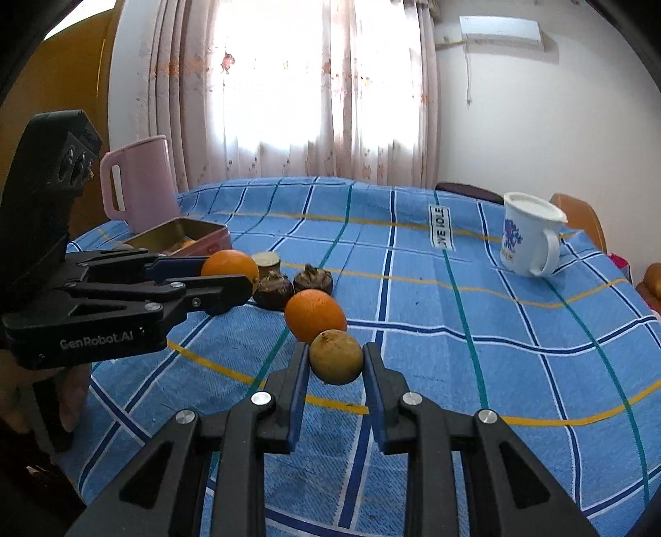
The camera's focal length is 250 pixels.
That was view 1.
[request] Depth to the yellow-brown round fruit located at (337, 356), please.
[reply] Roughly 10.6 centimetres.
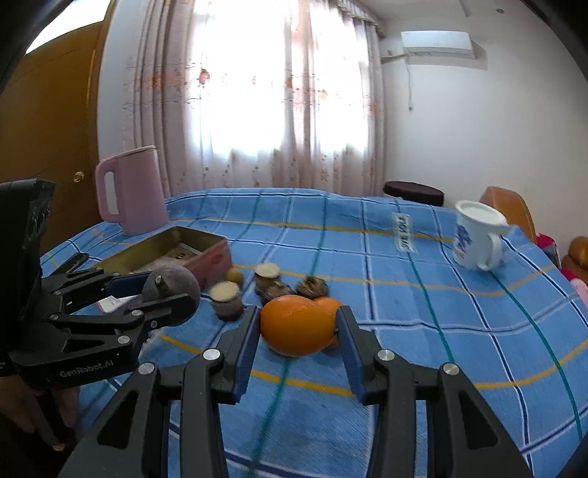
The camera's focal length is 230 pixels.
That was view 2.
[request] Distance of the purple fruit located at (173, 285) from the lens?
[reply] 14.3 centimetres or so.
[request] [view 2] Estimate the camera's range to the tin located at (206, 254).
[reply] Roughly 27.0 centimetres from the viewpoint.
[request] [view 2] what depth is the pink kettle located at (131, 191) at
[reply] The camera is 42.6 centimetres from the pink kettle located at (131, 191).
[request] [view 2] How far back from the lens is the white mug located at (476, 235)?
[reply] That's 27.1 centimetres.
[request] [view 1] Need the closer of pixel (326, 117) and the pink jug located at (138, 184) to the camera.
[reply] Looks like the pink jug located at (138, 184).
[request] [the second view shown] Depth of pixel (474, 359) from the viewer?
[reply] It's roughly 15.1 centimetres from the lens.
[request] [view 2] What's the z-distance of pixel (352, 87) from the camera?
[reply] Estimated at 165.0 centimetres.
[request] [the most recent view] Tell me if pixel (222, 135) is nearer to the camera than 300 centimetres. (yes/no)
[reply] yes
